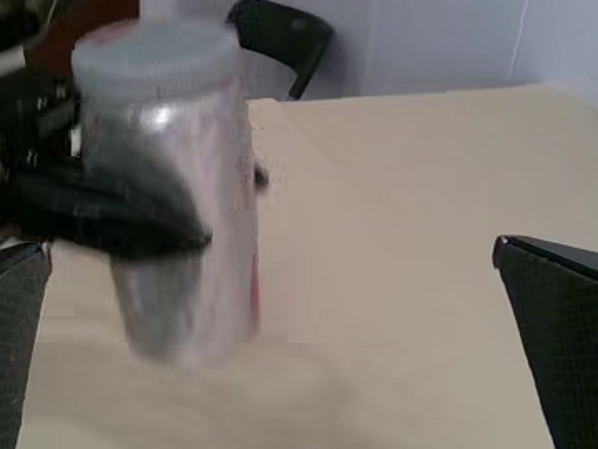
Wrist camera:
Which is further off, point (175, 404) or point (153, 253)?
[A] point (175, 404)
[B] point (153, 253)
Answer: [A] point (175, 404)
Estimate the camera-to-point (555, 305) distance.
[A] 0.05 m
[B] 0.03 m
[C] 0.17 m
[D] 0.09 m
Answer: [D] 0.09 m
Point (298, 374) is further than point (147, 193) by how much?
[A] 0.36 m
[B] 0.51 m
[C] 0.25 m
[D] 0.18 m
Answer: [D] 0.18 m
